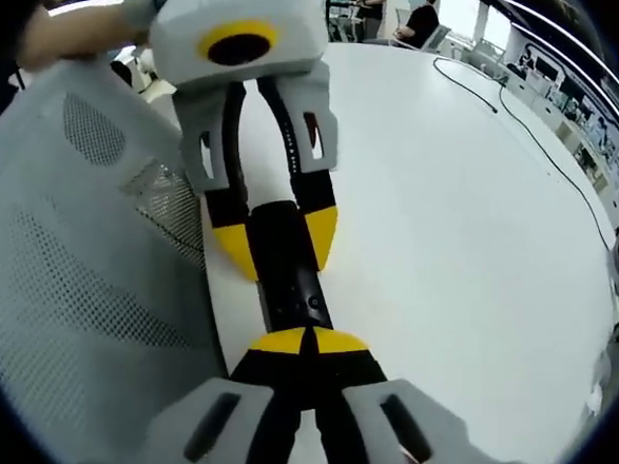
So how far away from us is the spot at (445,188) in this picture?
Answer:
roughly 203 mm
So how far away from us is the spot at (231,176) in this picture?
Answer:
roughly 113 mm
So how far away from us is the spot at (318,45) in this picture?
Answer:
roughly 68 mm
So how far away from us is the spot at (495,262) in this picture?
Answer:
roughly 158 mm
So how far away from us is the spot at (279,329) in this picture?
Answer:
roughly 127 mm
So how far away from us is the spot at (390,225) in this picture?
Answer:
roughly 181 mm
